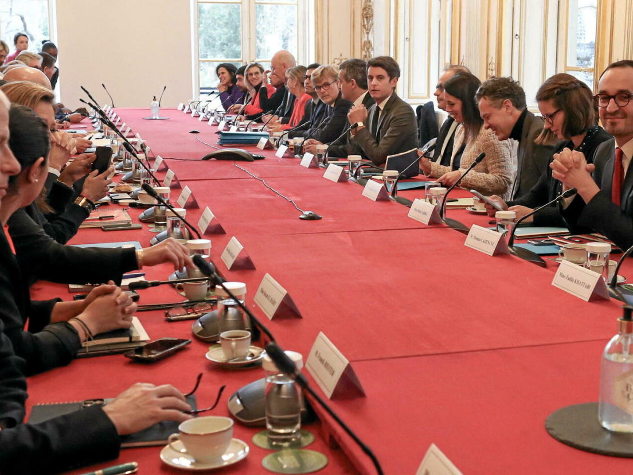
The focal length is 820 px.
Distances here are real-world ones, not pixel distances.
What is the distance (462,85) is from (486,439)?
10.7 ft

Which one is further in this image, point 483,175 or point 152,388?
point 483,175

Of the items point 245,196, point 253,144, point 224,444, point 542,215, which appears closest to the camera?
point 224,444

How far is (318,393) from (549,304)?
0.75m

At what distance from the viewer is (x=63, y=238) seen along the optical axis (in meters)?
2.70

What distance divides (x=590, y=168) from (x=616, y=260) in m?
0.40

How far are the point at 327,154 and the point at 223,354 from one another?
3.85 metres

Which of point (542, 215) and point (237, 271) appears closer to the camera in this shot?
point (237, 271)

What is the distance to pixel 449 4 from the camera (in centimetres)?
805

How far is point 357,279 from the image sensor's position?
2.13 metres

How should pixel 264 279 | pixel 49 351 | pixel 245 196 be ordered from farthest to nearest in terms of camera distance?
pixel 245 196 > pixel 264 279 > pixel 49 351

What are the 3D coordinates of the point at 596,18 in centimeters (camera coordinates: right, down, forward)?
(187, -147, 549)

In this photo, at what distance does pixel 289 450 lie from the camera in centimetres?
123

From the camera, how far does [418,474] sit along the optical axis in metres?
1.03

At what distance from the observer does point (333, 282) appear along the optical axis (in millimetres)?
2105

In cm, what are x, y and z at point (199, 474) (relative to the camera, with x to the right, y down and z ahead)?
(-17, 34, 117)

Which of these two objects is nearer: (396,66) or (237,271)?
(237,271)

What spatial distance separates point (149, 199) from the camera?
343cm

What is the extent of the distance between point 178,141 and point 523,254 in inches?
157

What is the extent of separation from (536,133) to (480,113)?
32 centimetres

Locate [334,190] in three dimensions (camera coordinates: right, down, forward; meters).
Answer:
(0.08, -0.21, 3.73)

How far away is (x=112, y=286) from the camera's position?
1.85 m

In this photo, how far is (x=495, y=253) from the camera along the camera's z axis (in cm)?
239
